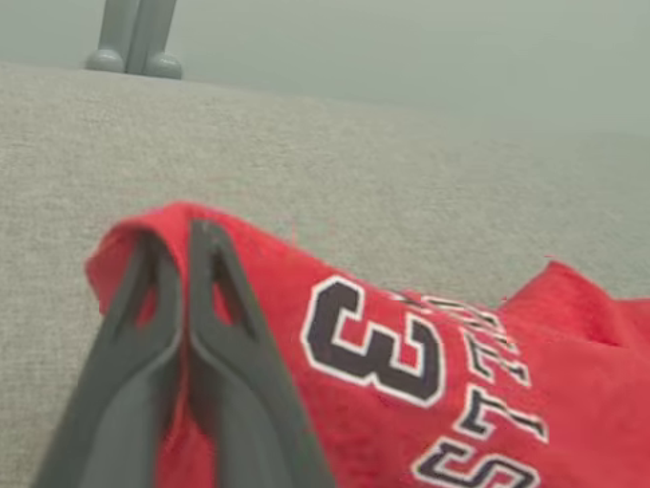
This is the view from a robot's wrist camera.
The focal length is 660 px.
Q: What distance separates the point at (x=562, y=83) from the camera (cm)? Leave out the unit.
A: 91.1
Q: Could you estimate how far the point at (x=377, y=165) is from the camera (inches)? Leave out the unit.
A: 14.1
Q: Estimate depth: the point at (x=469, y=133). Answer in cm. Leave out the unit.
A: 44.7
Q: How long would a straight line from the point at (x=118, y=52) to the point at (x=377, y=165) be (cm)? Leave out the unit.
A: 39.9
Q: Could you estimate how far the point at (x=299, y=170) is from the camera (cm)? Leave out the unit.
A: 32.4
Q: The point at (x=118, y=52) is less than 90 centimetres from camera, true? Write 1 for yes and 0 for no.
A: 1
